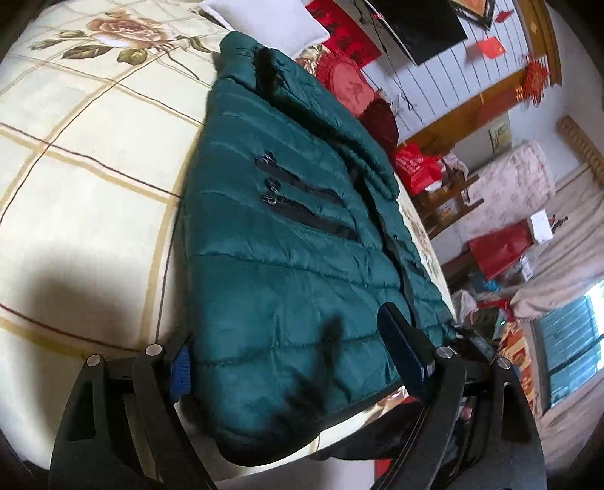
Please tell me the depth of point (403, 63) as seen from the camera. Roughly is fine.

Around 95 cm.

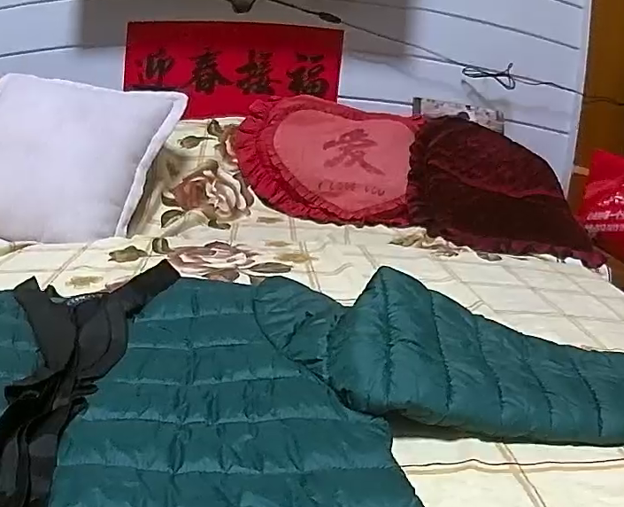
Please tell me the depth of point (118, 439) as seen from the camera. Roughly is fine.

Around 30 cm.

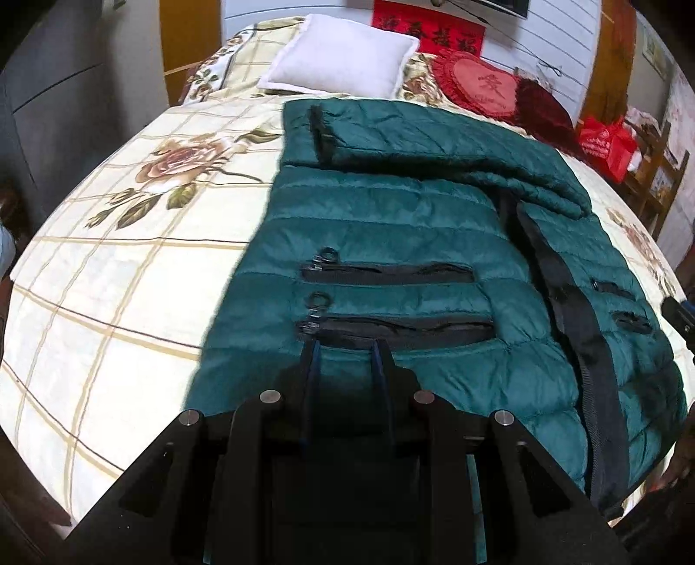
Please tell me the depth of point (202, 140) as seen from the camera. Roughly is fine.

Around 37 cm.

